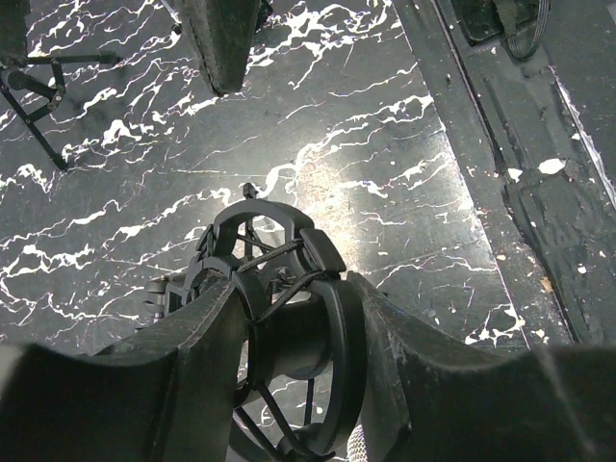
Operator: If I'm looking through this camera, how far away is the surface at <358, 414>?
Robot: 8.4 cm
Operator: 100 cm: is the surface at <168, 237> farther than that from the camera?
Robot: no
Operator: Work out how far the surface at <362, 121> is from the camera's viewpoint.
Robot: 37.2 cm
